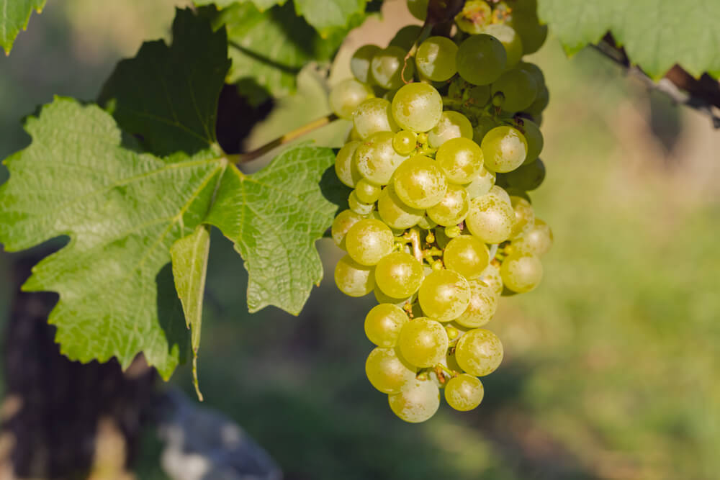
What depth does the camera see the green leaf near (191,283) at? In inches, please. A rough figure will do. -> I'd say 10 in.
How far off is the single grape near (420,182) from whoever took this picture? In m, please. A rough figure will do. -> 0.23 m from the camera.
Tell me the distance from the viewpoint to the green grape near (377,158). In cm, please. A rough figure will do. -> 23 cm.
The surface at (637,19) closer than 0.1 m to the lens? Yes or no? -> no
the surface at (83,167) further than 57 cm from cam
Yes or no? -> no
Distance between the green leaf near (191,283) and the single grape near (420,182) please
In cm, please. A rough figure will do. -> Straight line: 8 cm.
